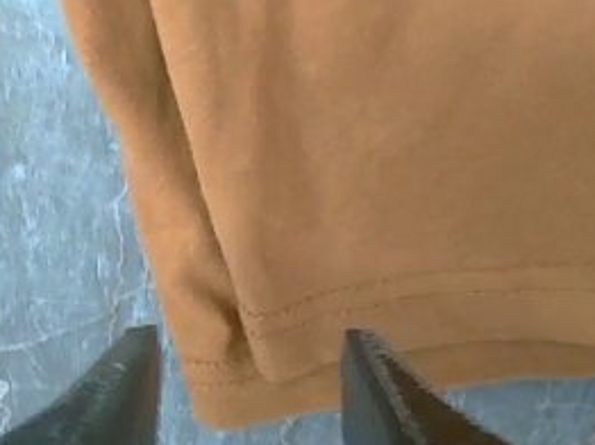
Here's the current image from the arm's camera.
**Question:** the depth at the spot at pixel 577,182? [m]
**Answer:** 0.168 m

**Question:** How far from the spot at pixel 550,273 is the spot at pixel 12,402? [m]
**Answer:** 0.125 m

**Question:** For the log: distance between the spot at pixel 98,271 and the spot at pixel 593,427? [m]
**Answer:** 0.111 m

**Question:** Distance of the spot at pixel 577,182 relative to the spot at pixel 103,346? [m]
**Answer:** 0.105 m

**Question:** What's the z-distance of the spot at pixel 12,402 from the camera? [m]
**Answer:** 0.206 m

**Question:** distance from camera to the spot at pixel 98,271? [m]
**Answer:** 0.188 m

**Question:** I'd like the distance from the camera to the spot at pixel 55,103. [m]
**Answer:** 0.173 m

